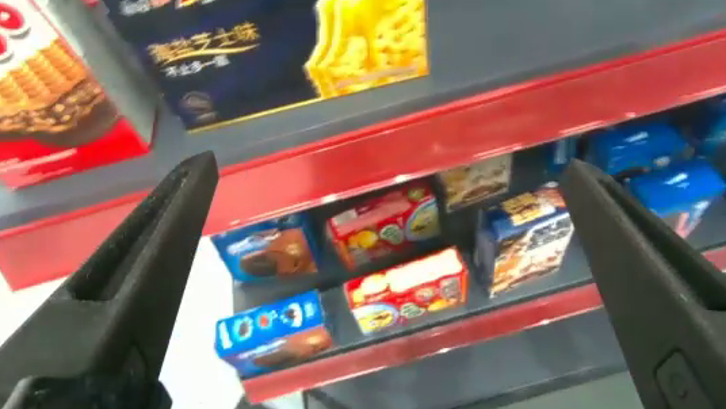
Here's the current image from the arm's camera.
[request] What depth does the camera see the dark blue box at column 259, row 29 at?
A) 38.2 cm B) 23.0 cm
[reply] B
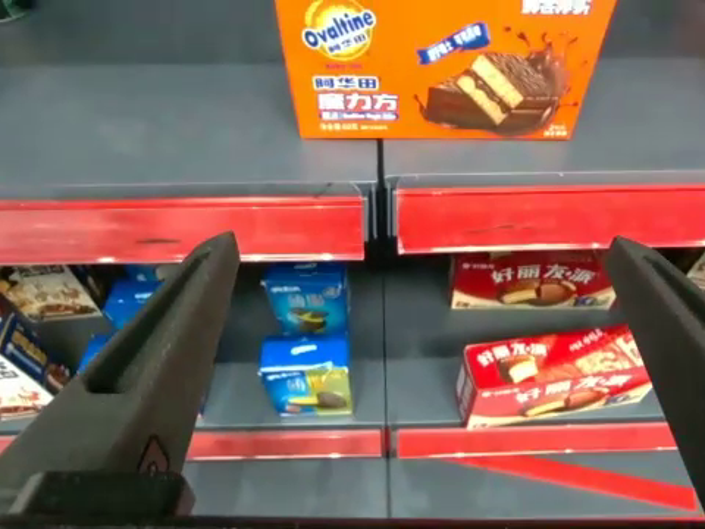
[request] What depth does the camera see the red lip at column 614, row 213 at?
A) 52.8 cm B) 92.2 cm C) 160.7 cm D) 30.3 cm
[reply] D
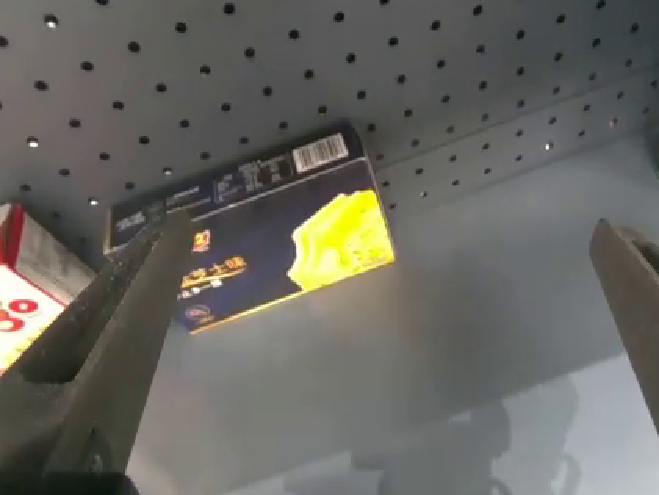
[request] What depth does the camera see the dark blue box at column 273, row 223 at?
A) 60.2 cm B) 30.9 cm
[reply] B
